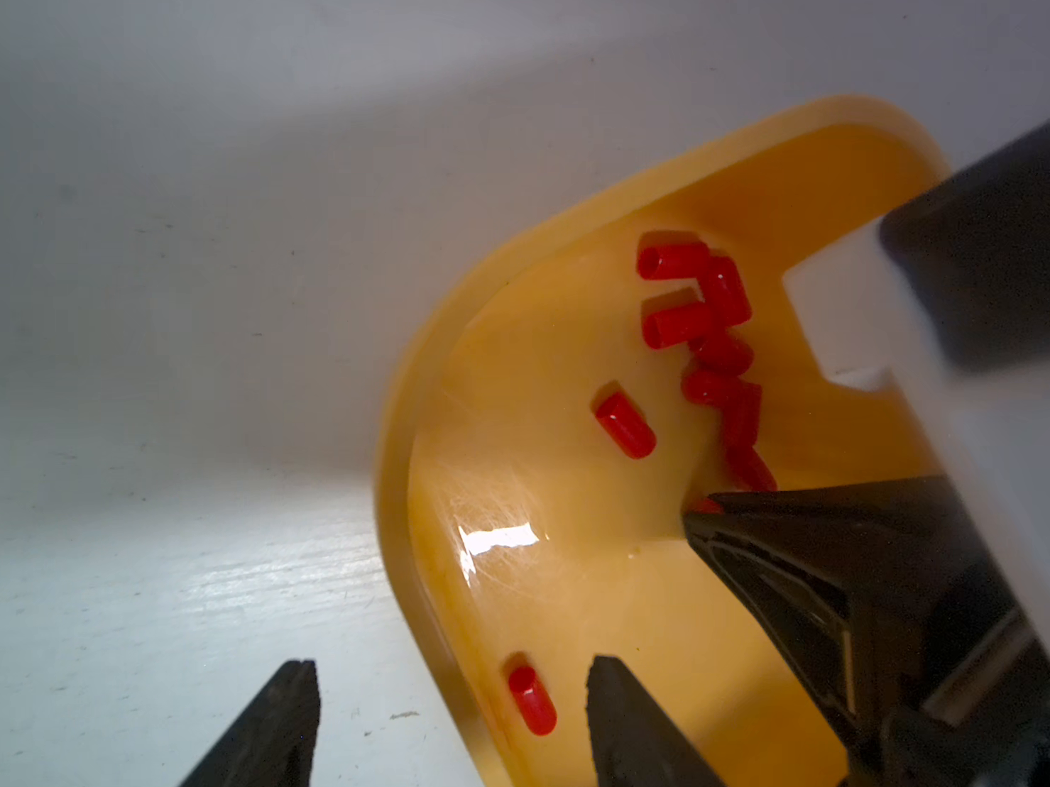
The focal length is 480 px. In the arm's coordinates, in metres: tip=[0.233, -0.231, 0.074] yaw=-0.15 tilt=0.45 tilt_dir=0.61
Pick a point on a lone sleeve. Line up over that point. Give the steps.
Lone sleeve: pixel (532, 699)
Where the gripper would land: (396, 547)
Offset right in the picture ≈ 0.046 m
Offset up in the picture ≈ -0.059 m
Picture right, in the arm's axes = (cos(yaw), sin(yaw)) = (cos(-0.15), sin(-0.15)) = (0.989, -0.149)
Picture up, in the arm's axes = (-sin(yaw), cos(yaw)) = (0.149, 0.989)
Move = offset right × picture right + offset up × picture up = 0.046 × (0.989, -0.149) + (-0.059) × (0.149, 0.989) = (0.037, -0.065) m
Target = tip + move = (0.233, -0.231) + (0.037, -0.065) = (0.270, -0.296) m
Distance to move = √(0.037² + (-0.065)²) = 0.075 m
Lined up before the move (within 0.02 m)? 0.075 ≥ 0.02, so no
